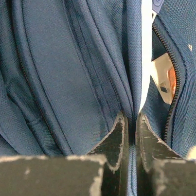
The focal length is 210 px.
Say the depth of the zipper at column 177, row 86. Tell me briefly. Close to 0.164 m.
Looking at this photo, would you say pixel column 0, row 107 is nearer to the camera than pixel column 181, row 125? yep
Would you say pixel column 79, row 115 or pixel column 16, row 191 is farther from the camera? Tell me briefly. Probably pixel column 79, row 115.
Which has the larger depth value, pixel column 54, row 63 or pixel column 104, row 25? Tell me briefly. The farther one is pixel column 54, row 63.
